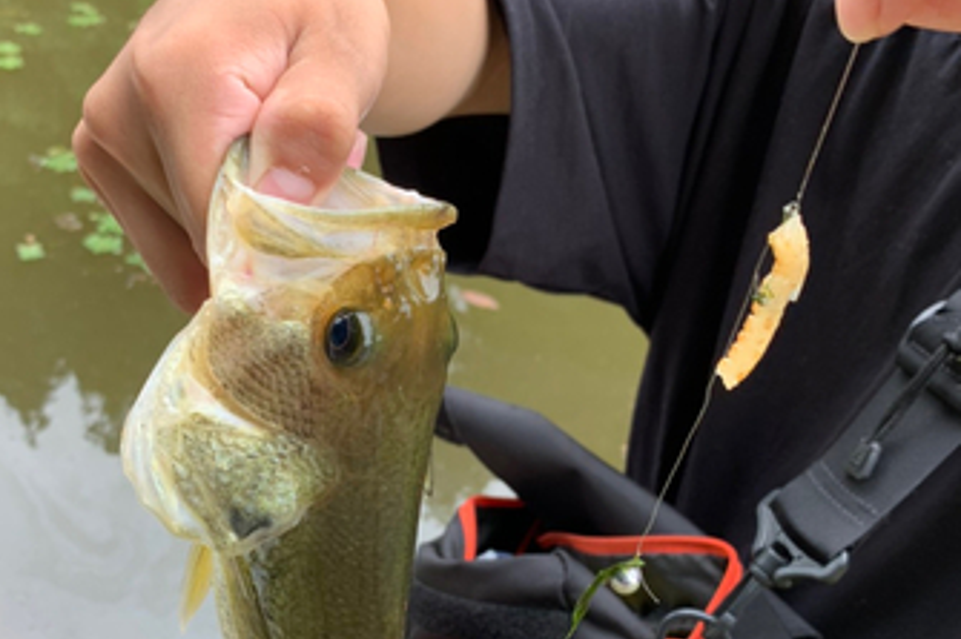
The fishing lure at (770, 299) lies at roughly 434 millimetres from the camera.
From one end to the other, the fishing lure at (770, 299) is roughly 61 millimetres.
